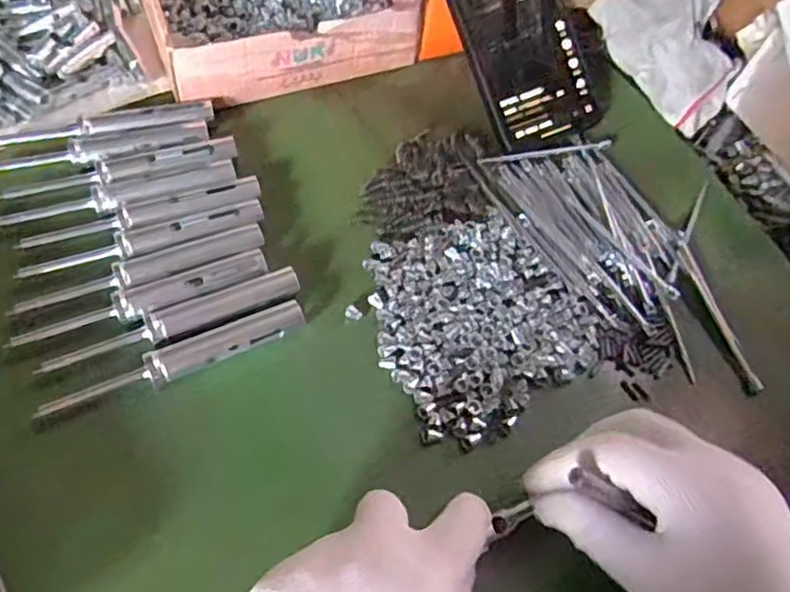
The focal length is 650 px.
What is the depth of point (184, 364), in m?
0.341
